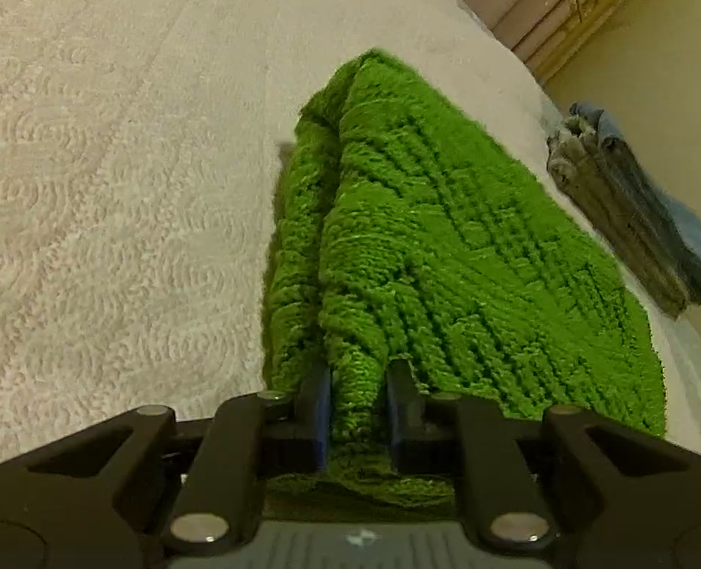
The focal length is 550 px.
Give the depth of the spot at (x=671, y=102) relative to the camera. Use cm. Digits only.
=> 173.6
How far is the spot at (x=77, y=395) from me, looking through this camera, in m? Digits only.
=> 0.135
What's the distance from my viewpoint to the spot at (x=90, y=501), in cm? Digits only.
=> 6.5
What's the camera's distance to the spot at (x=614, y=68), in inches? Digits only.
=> 78.1
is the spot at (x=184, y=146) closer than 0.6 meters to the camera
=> yep
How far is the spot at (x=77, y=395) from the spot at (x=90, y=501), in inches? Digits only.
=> 3.1
